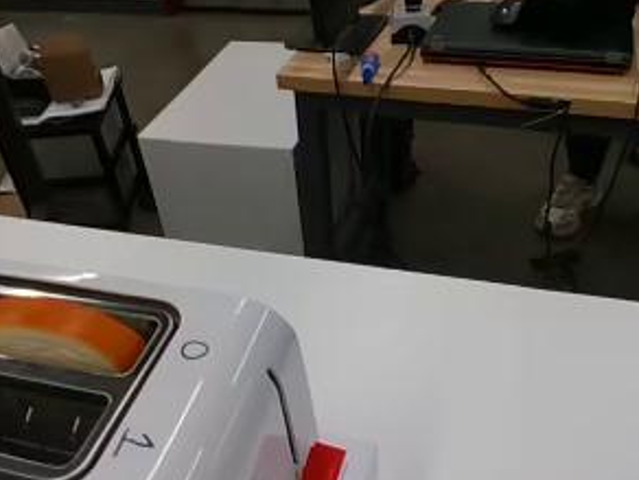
- Estimate how far from the lens the red lever at (320, 472) is. Answer in a sentence.
- The distance between the lens and the red lever at (320, 472) is 37.6 centimetres.
- Is it more than 150 centimetres from the camera to the point at (565, 312)? Yes or no?
- no
- For this image, determine the depth of the bread at (53, 334). Answer in a sentence.
- By my estimate, the bread at (53, 334) is 32.8 centimetres from the camera.
- Say how far the bread at (53, 334) is from the point at (565, 312). Answer in a sentence.
- Taking depth into account, the bread at (53, 334) and the point at (565, 312) are 47.0 centimetres apart.
- distance camera the point at (637, 86)
Answer in a sentence.
- The distance from the camera to the point at (637, 86) is 117.2 centimetres.
- How far does the point at (443, 382) lie from the point of view of this shot? Answer in a sentence.
- The point at (443, 382) has a depth from the camera of 57.2 centimetres.
